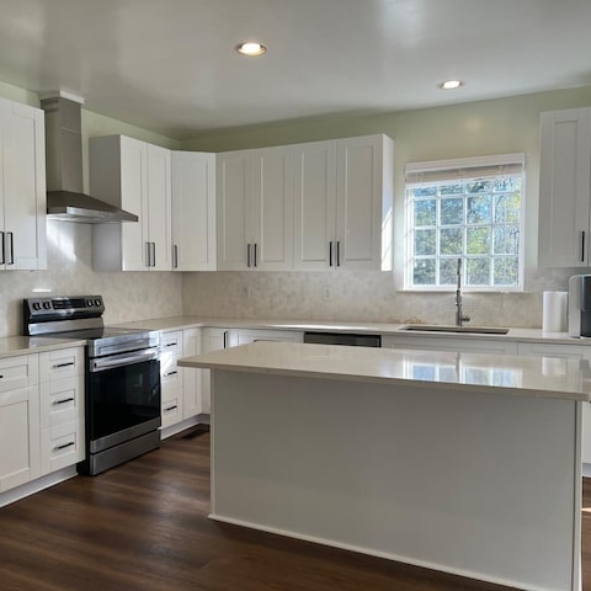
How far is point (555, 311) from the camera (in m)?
4.059
